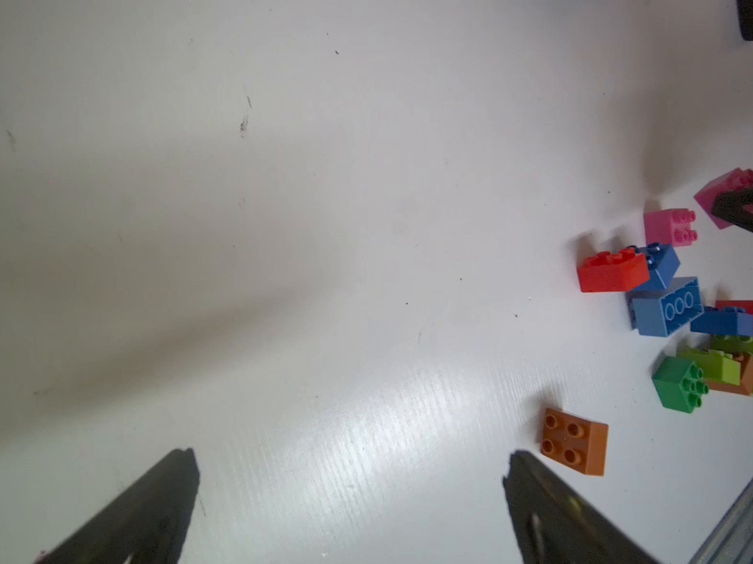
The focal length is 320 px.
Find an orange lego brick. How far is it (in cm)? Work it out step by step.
Pixel: (574, 444)
Endpoints: (567, 466), (581, 418)
Apparent span = √((581 − 567)² + (466 − 418)²) = 50 px
Actual span ≈ 3.3 cm
Depth = focal length × actual span ÷ apparent span = 320 × 3.3 ÷ 50 = 21.1 cm
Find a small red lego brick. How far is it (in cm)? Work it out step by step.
Pixel: (609, 273)
Endpoints: (610, 253), (616, 291)
Apparent span = √((616 − 610)² + (291 − 253)²) = 38 px
Actual span ≈ 2.7 cm
Depth = focal length × actual span ÷ apparent span = 320 × 2.7 ÷ 38 = 22.7 cm
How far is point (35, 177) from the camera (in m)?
0.132
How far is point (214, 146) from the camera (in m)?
0.158
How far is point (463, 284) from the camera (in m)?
0.211
